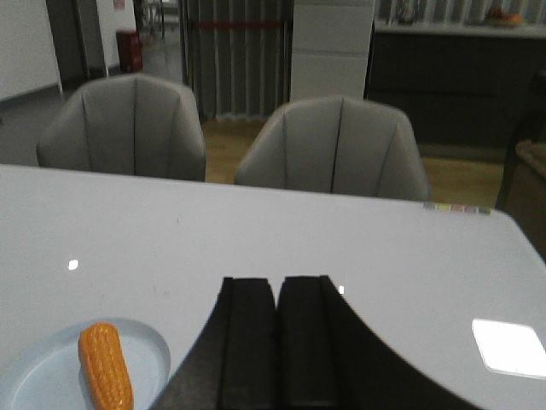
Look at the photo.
The spot at pixel (157, 240) sits 29.4 inches from the camera.
From the camera's viewpoint, the farther of the spot at pixel (339, 156) and the spot at pixel (66, 340) is the spot at pixel (339, 156).
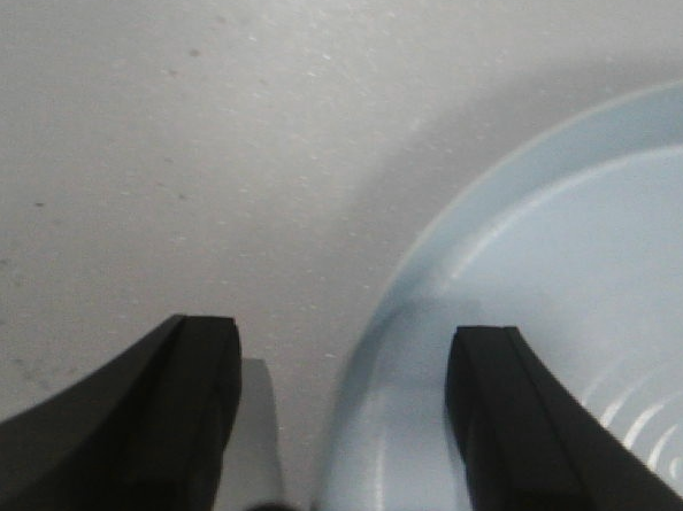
The spot at pixel (392, 412) sits 5.2 inches from the camera.
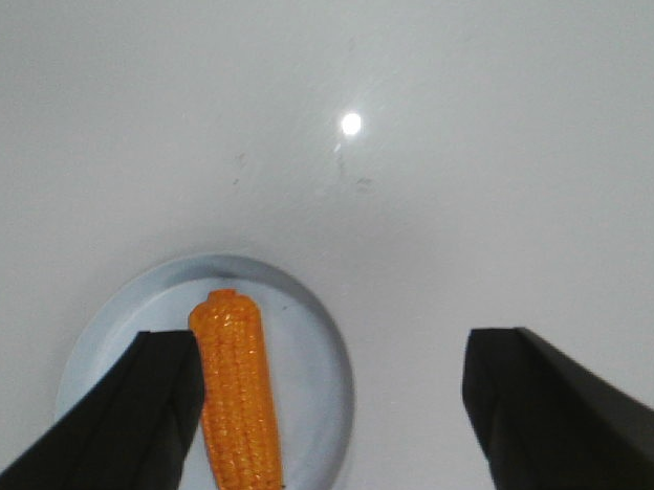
The spot at pixel (70, 64) sits 15.1 inches from the camera.
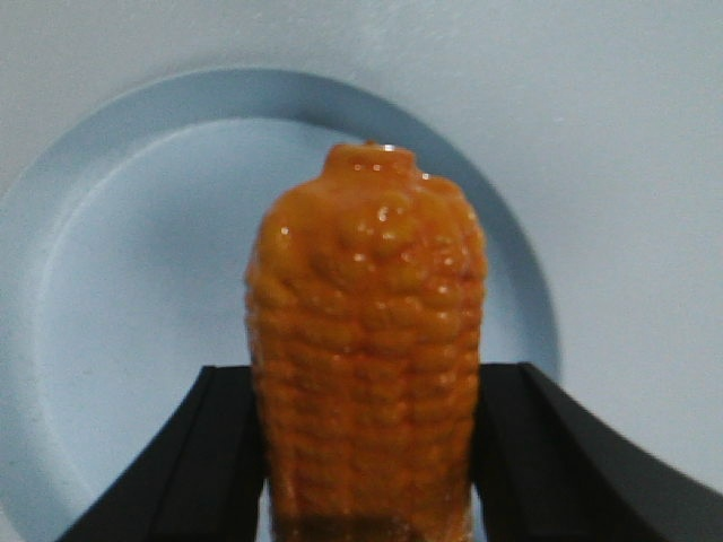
The spot at pixel (104, 176) sits 7.0 inches from the camera.
